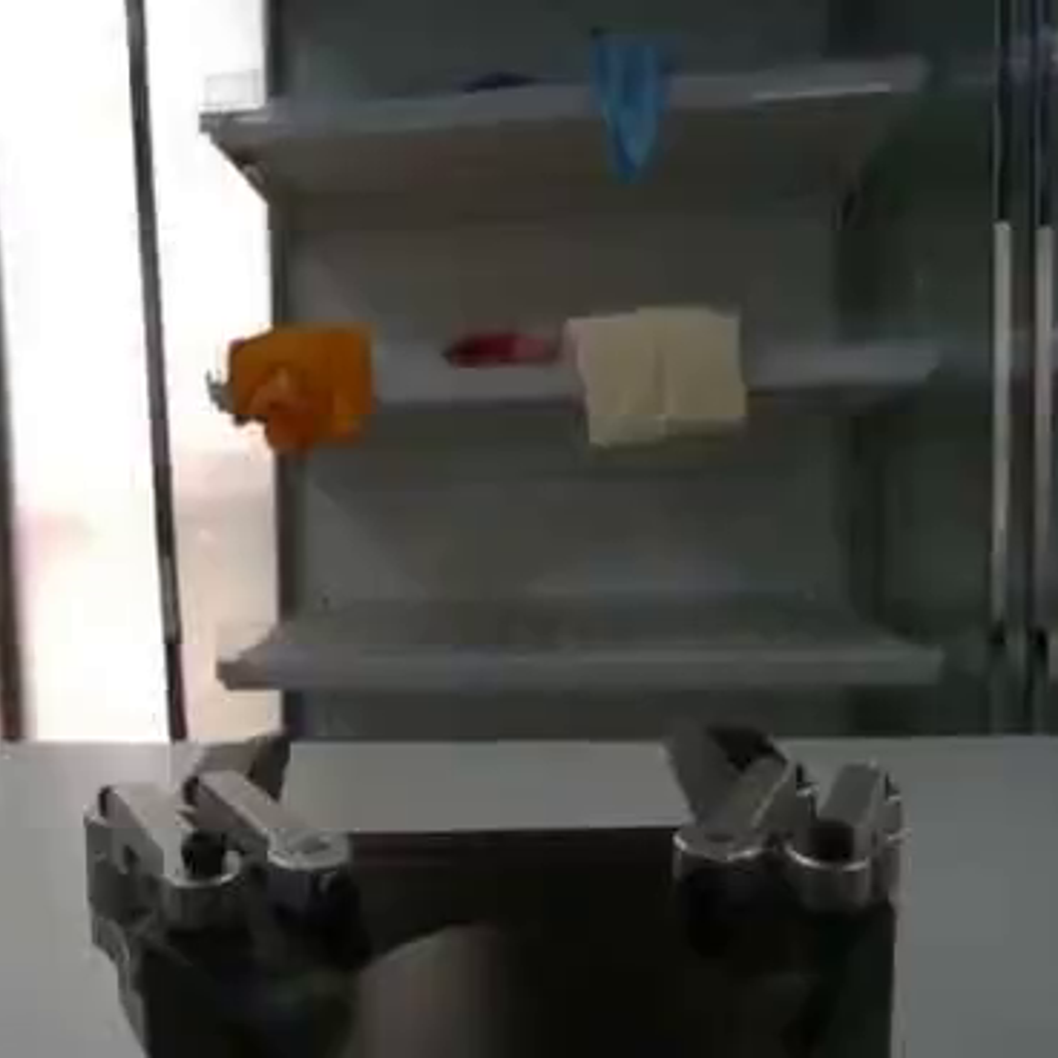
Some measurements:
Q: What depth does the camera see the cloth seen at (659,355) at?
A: 114.0 cm
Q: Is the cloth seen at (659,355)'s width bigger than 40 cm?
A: No
